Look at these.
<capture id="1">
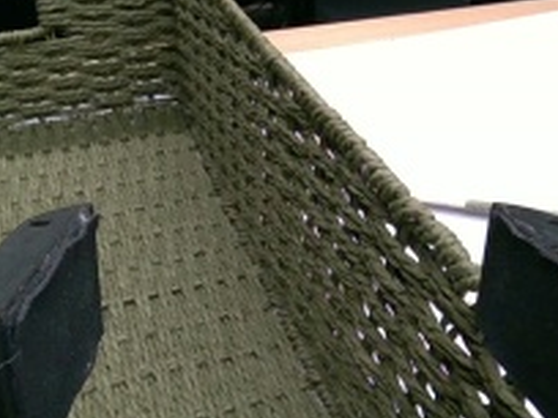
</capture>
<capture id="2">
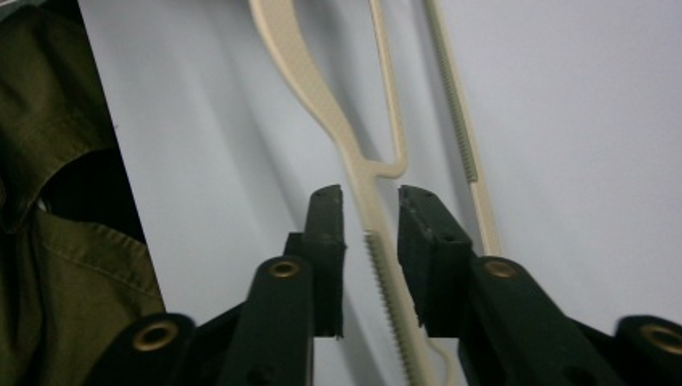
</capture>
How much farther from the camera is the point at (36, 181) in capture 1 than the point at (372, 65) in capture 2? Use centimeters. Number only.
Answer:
14.1
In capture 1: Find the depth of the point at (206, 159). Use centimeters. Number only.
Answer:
38.3
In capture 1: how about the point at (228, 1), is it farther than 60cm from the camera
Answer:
nope
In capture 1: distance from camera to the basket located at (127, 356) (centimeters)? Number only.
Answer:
25.8
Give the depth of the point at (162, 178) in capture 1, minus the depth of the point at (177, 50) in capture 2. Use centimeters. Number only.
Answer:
14.3
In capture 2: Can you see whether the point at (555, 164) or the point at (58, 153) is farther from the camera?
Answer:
point at (58, 153)
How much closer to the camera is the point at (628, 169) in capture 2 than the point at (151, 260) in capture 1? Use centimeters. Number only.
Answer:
11.7
